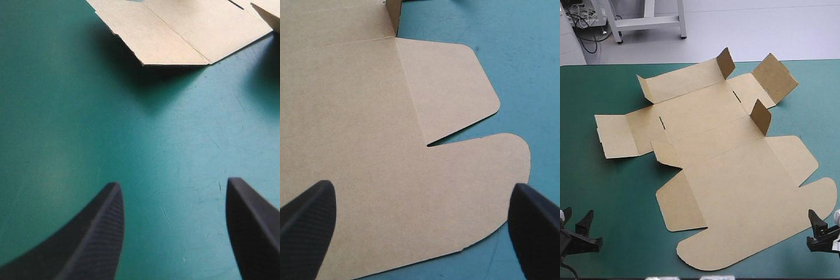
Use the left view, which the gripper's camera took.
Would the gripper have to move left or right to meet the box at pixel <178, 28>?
right

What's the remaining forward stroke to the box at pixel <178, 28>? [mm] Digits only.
321

